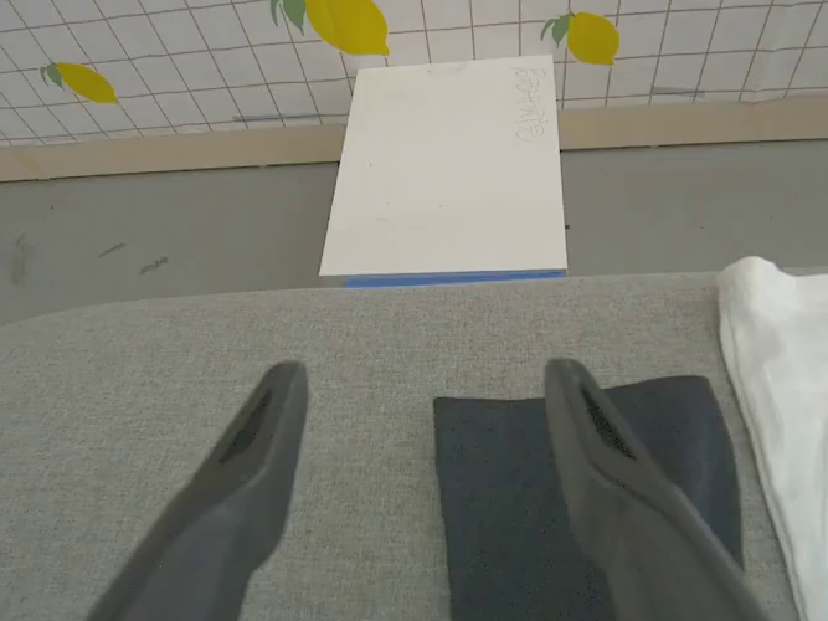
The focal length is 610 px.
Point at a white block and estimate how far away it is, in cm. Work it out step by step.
Position in the image: (447, 189)
Edge pixels: (340, 170), (558, 163)
Span in pixels = √((558 - 340)² + (170 - 163)²) = 218 px
Physical span ≈ 22.1 cm
Depth = focal length × physical span / span in pixels = 610 × 22.1 / 218 = 61.8 cm
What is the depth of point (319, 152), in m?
0.829
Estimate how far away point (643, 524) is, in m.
0.082
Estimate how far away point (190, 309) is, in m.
0.299
